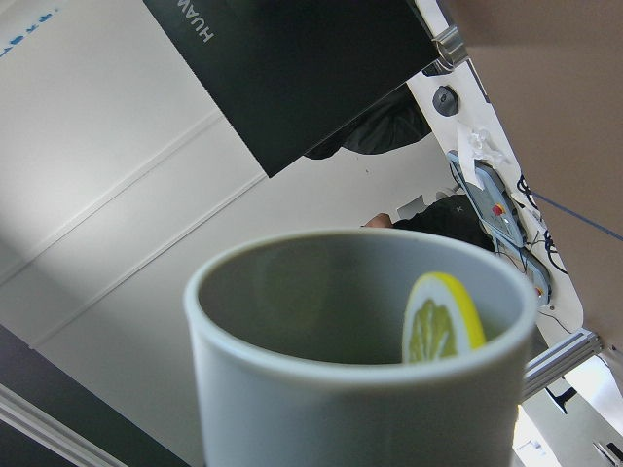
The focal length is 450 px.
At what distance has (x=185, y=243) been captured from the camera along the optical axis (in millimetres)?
2836

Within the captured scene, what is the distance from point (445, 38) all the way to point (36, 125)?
2.536 m

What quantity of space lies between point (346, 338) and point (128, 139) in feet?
8.927

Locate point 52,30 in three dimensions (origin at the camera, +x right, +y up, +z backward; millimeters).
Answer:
(-1376, 1064, -2364)

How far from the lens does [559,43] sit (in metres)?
0.473

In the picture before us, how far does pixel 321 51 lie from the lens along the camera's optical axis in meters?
0.668

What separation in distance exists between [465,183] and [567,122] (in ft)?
2.721

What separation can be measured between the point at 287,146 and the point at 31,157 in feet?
8.063

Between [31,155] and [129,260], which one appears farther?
[129,260]

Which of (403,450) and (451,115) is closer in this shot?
(403,450)

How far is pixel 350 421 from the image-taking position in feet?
0.264

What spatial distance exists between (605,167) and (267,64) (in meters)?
0.473

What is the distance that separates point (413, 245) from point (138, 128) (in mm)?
2707

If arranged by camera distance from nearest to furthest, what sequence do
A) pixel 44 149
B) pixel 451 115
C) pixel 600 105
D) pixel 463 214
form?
pixel 600 105
pixel 451 115
pixel 463 214
pixel 44 149

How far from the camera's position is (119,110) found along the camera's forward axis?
2.530 meters

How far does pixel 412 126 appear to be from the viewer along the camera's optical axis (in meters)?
1.635

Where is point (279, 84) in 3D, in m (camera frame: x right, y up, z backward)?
(-0.049, 0.221, -0.671)

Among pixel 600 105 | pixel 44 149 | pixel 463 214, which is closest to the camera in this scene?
pixel 600 105

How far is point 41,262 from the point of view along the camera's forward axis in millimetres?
2763

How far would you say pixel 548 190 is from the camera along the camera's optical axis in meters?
0.723

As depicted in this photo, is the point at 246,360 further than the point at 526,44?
No

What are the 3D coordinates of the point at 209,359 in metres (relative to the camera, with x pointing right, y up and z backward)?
(-0.022, -0.027, -0.096)

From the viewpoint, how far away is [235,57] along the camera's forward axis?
669mm
